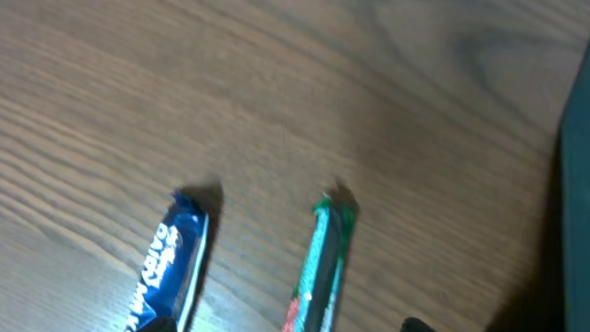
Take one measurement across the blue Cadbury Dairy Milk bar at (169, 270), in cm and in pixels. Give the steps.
Actual span: about 3.7 cm
Endpoints: (144, 263), (197, 278)
Span in pixels = sqrt((197 - 144)^2 + (278 - 263)^2) = 55 px
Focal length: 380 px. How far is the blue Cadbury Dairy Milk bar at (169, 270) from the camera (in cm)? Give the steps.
Depth = focal length * actual span / span in pixels = 380 * 3.7 / 55 = 25.6 cm
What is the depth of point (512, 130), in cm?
27.1
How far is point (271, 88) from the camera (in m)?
0.28
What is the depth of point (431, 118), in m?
0.27
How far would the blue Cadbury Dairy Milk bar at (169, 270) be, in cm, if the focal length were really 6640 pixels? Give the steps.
Depth = focal length * actual span / span in pixels = 6640 * 3.7 / 55 = 446.7 cm
